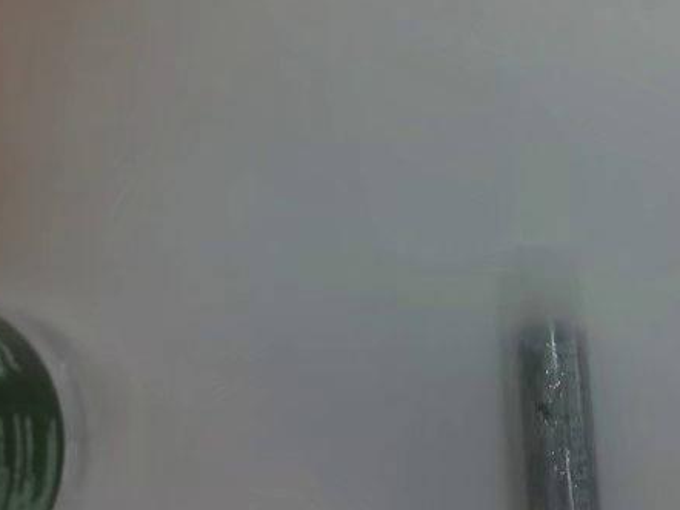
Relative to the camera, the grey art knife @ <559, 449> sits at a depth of 198 mm.
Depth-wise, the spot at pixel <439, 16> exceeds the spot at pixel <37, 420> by 47 mm.
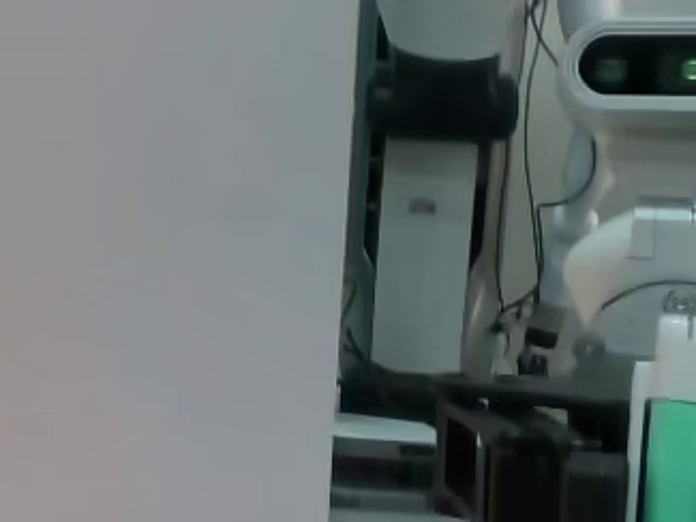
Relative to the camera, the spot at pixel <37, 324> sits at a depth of 643 mm.
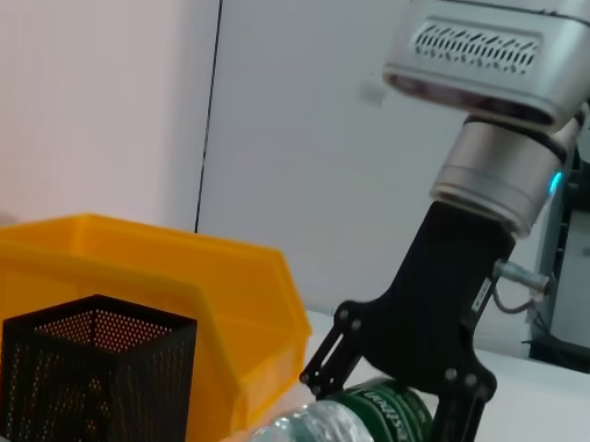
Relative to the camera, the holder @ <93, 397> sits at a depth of 340 mm.
